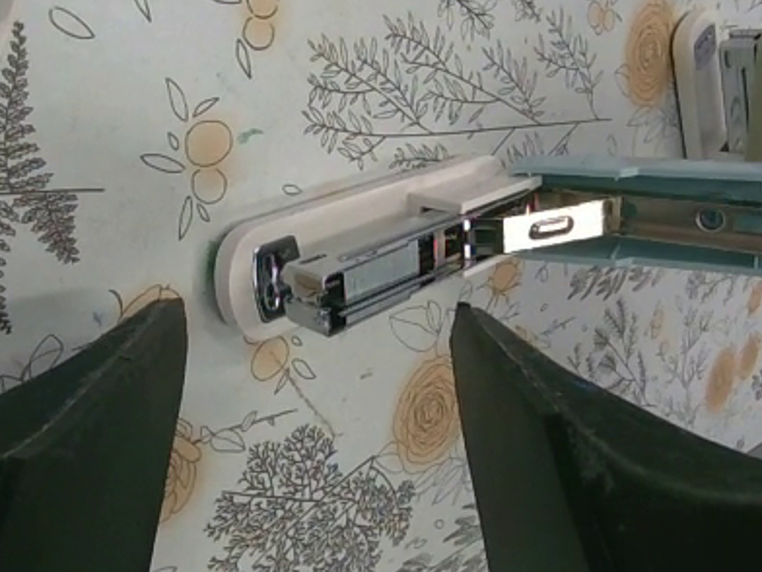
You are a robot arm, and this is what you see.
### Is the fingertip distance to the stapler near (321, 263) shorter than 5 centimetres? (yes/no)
yes

